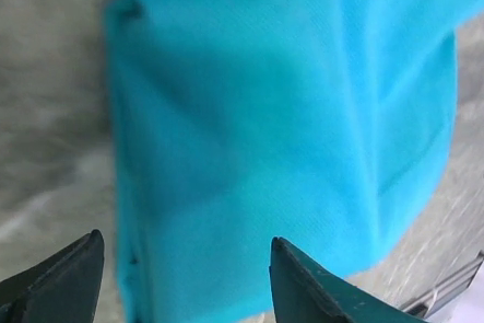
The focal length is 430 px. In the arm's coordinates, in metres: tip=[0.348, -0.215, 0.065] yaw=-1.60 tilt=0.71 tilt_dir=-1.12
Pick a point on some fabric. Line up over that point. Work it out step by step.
Fabric: pixel (283, 59)
Going straight down, the gripper lands at: (160, 222)
Offset right in the picture ≈ 0.058 m
Offset up in the picture ≈ 0.051 m
Picture right, in the arm's axes = (cos(yaw), sin(yaw)) = (cos(-1.60), sin(-1.60)) = (-0.029, -1.000)
Picture up, in the arm's axes = (-sin(yaw), cos(yaw)) = (1.000, -0.029)
Move = offset right · picture right + offset up · picture up = 0.058 · (-0.029, -1.000) + 0.051 · (1.000, -0.029) = (0.049, -0.059) m
Goal = tip + move = (0.348, -0.215) + (0.049, -0.059) = (0.397, -0.274) m
Distance to move = √(0.049² + (-0.059)²) = 0.077 m
Lined up already (within 0.02 m)? 0.077 ≥ 0.02, so no
